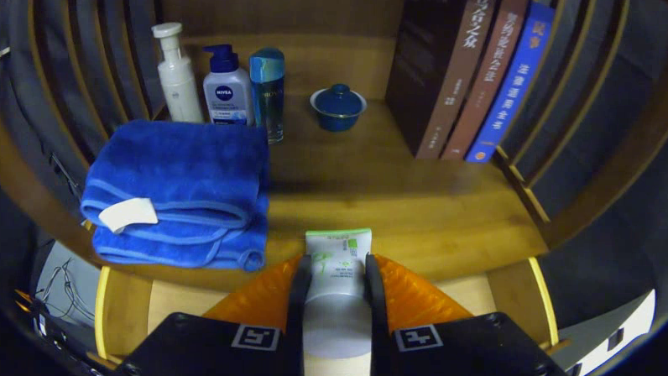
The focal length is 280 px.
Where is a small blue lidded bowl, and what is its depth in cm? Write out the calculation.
Position in the image: (337, 107)
Opposite edges: (315, 117), (364, 98)
Span in pixels = sqrt((364 - 315)^2 + (117 - 98)^2) = 53 px
Real span: about 7.2 cm
Depth = focal length * real span / span in pixels = 280 * 7.2 / 53 = 38.0 cm
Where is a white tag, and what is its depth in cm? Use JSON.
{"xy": [128, 215], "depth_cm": 16.6}
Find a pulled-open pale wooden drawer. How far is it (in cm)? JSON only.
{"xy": [169, 302], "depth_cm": 24.9}
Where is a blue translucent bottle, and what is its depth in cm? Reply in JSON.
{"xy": [268, 92], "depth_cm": 29.1}
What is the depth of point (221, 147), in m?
0.249
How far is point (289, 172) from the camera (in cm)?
32.2
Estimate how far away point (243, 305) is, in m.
0.081
